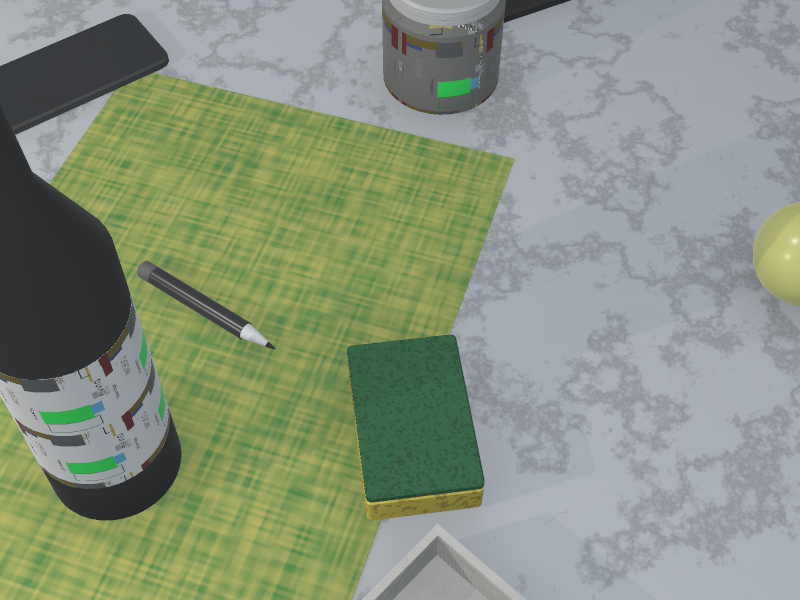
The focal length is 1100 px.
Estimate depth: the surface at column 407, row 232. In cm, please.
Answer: It's 74.9 cm away.
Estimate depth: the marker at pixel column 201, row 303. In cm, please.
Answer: It's 69.9 cm away.
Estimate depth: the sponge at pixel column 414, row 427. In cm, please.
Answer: It's 62.6 cm away.
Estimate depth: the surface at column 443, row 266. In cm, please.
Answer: It's 73.2 cm away.
